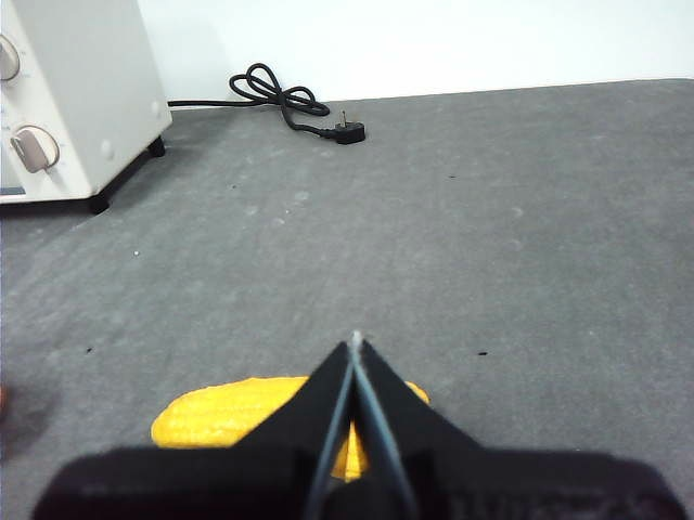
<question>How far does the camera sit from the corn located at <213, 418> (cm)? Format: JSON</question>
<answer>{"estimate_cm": 21.7}</answer>
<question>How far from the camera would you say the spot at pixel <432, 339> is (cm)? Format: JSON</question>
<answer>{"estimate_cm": 30.0}</answer>
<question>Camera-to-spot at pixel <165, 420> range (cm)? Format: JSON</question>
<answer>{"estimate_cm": 22.3}</answer>
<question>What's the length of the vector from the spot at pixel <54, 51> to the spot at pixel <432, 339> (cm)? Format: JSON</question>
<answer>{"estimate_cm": 38.0}</answer>
